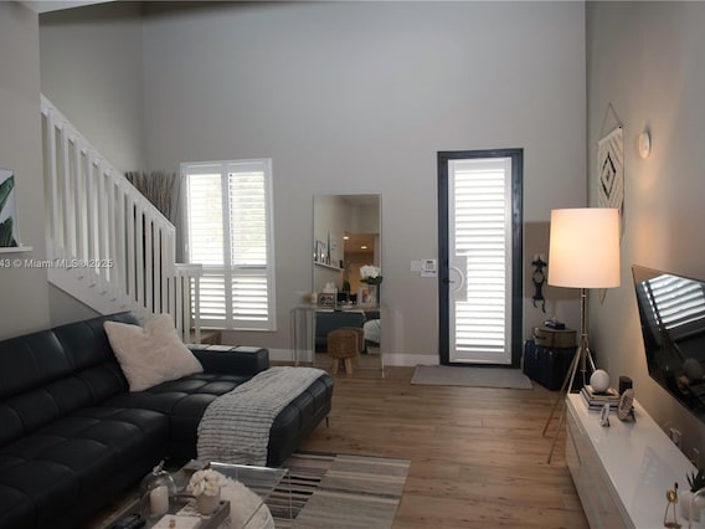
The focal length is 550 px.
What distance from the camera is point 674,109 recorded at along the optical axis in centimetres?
288

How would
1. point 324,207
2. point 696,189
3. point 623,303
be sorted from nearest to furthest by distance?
1. point 696,189
2. point 623,303
3. point 324,207

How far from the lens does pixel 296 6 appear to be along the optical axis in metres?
5.62

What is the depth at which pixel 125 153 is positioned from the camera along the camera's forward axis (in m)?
5.75

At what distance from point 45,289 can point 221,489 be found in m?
2.20

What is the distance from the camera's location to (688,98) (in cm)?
269

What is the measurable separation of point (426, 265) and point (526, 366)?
136 cm

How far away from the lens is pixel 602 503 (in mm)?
2280

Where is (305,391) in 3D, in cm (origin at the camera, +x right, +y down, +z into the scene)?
(-30, 82, 353)

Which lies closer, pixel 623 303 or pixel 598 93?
pixel 623 303

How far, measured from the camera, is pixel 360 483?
310 centimetres

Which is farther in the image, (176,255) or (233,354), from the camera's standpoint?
(176,255)

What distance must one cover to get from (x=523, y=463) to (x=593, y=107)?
322 cm

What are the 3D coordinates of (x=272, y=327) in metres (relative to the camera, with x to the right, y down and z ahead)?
(-0.86, 0.68, 5.90)

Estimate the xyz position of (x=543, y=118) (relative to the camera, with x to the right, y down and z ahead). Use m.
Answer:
(1.82, -1.39, 5.23)

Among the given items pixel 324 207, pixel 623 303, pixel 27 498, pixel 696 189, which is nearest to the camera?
pixel 27 498

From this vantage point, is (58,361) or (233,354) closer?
(58,361)

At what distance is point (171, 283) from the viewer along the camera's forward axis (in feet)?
16.3

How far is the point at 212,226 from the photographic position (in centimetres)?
593

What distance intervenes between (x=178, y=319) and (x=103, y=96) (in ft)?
7.70

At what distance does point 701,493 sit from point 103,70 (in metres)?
5.74

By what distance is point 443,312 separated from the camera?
18.2 feet

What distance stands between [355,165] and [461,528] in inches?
149
